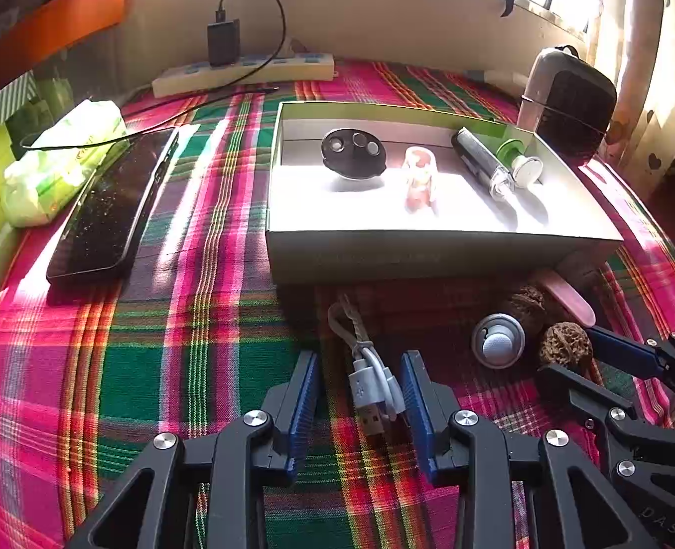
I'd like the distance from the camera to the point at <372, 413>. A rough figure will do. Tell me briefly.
From the lens, the point at <372, 413> is about 0.11m away.
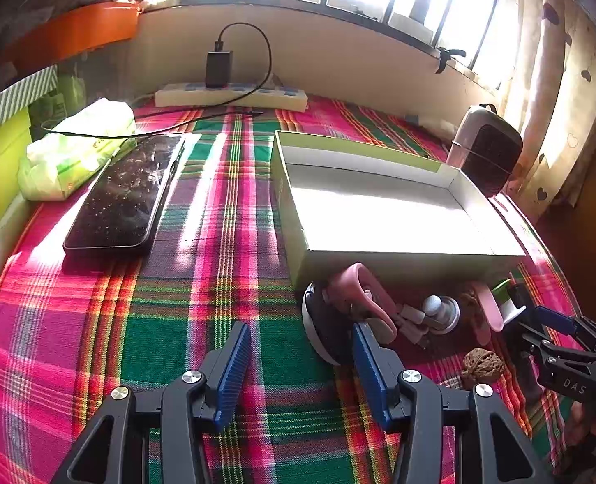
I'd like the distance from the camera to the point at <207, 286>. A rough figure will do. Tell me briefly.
From the lens, the point at <207, 286> is about 0.14m away.
